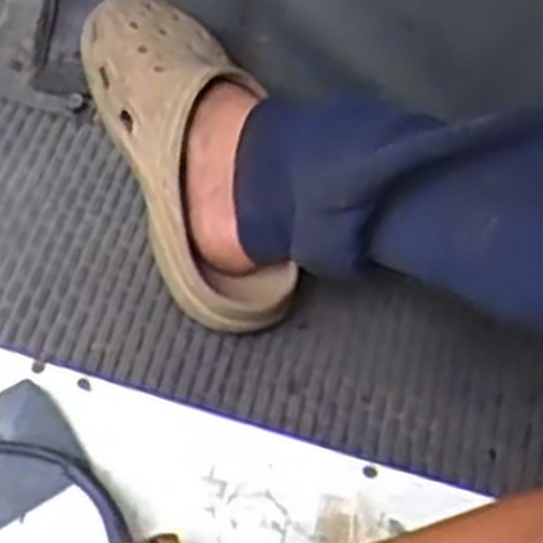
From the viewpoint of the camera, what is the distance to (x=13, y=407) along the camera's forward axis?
67.4 centimetres

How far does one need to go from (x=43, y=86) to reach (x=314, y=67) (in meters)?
0.21

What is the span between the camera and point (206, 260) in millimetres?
734

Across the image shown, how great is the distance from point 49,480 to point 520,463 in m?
0.28

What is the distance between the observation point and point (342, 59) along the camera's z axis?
83.5cm

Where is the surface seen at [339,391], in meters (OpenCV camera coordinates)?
(0.041, 0.074, 0.729)

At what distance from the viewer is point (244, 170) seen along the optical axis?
707 mm

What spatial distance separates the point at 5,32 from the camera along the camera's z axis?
91.0 cm

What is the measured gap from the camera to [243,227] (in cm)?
71.5

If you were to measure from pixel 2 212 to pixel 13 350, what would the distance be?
4.38 inches

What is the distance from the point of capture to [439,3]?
0.78 meters

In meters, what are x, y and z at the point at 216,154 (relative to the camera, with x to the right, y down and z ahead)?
(-0.035, -0.073, 0.712)

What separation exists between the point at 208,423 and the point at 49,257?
0.531 feet

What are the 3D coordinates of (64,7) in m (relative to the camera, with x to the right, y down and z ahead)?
(-0.160, -0.204, 0.864)

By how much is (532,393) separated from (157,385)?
235 millimetres

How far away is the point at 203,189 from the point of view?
722 mm

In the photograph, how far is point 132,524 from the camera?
2.137 ft
